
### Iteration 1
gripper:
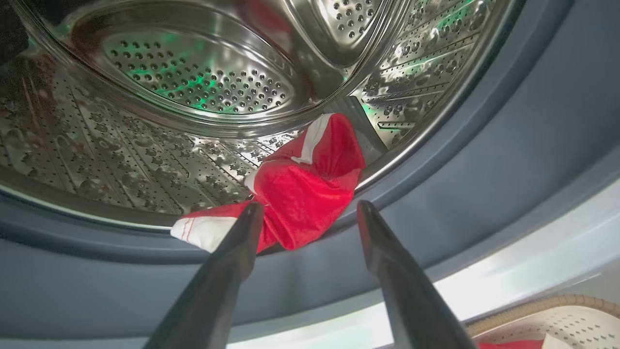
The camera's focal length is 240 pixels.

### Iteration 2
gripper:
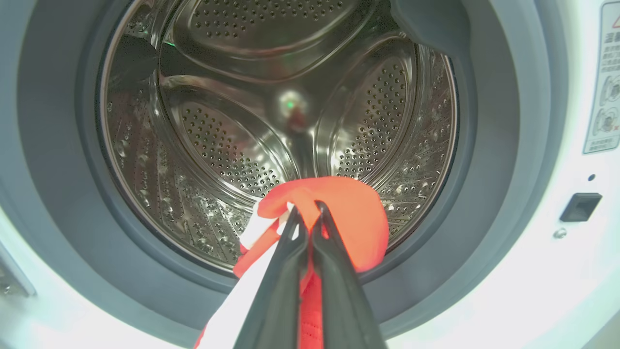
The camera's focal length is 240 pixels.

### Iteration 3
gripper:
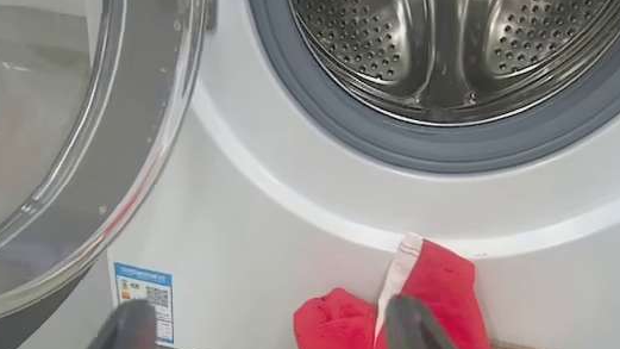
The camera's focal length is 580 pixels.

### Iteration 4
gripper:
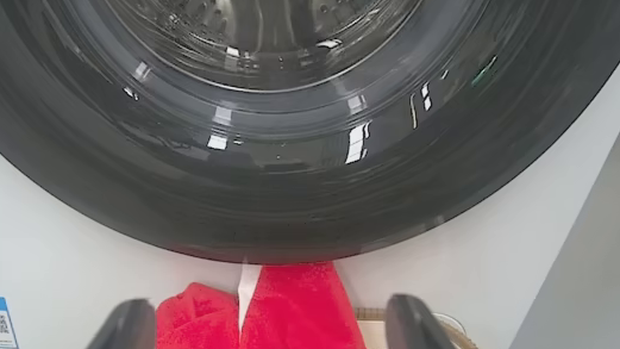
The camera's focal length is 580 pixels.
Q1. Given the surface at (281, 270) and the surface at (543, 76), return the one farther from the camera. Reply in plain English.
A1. The surface at (281, 270) sits farther back.

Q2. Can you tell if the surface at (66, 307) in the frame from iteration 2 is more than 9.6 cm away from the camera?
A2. Yep.

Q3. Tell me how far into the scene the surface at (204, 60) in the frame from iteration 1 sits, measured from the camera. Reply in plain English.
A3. 34.6 cm from the camera.

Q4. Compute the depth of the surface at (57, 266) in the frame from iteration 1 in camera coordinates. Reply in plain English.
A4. 16.7 cm or so.

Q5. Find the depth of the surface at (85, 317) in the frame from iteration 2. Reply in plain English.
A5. It's 19.0 cm away.

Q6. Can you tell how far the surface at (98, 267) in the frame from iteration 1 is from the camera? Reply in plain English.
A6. It's roughly 18.2 cm from the lens.

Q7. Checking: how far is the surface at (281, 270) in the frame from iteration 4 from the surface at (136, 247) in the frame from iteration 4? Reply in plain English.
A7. The distance is about 13.4 cm.

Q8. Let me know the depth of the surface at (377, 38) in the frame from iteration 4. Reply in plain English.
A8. It's roughly 46.9 cm from the lens.

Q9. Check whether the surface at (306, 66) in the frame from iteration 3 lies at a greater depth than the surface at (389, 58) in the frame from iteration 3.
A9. Nope.

